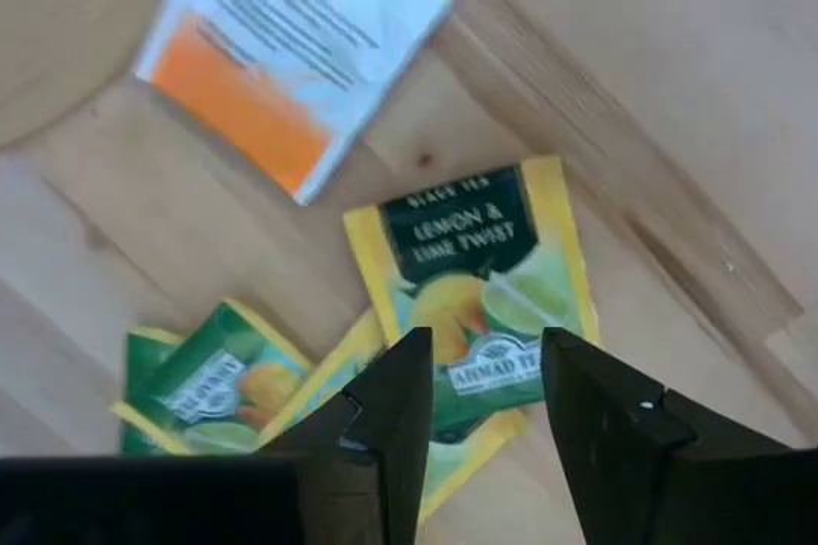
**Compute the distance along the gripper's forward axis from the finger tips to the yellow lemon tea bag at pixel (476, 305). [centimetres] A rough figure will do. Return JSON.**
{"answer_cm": 4}

